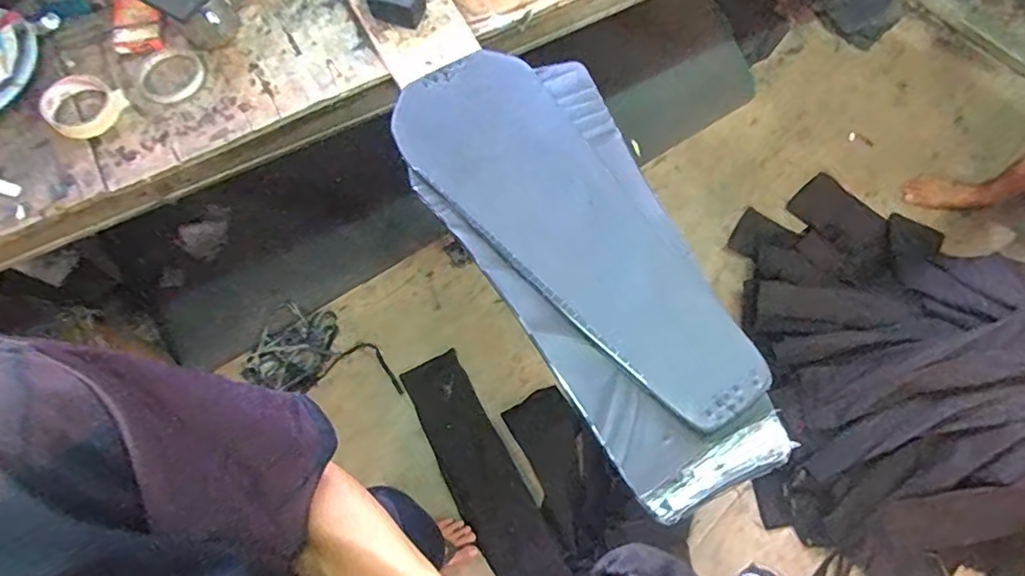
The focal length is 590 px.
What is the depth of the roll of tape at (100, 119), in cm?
75.5
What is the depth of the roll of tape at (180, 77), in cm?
79.2
